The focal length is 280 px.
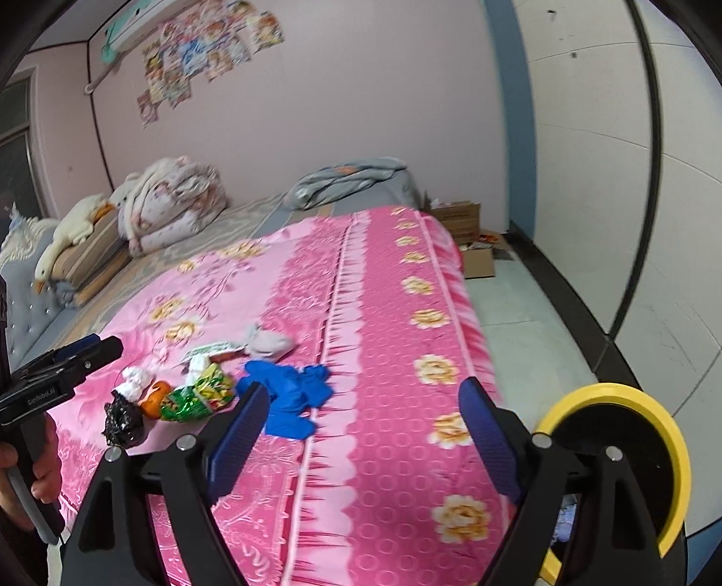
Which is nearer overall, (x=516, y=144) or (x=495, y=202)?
(x=516, y=144)

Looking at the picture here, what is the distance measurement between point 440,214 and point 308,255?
3.196 ft

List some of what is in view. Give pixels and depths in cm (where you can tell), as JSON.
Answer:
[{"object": "blue gloves", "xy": [289, 397], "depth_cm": 27.9}, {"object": "yellow-rimmed bin", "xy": [608, 392]}, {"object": "plush goose", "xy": [68, 240]}, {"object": "white panelled wall", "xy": [617, 180]}, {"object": "black crumpled bag", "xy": [123, 422]}, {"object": "grey blanket", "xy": [349, 180], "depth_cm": 121.1}]

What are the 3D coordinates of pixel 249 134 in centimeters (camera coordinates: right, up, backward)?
(-69.1, 100.1, -147.6)

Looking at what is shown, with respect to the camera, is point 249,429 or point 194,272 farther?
point 194,272

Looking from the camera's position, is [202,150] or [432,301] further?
[202,150]

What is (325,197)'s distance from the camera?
1.157 metres

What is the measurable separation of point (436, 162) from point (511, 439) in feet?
5.563

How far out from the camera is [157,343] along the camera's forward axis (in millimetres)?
460

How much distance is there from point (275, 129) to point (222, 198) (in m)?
0.577

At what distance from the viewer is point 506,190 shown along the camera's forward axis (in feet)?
5.012

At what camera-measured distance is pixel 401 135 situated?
4.708 ft

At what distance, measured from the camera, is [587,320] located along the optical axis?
0.838m

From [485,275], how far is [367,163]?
0.842 metres

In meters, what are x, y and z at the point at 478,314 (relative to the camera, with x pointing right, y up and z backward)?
(0.536, -0.092, -1.215)

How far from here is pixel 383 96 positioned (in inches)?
51.54

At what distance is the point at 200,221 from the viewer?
1.401 metres

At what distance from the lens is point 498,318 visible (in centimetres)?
116.9
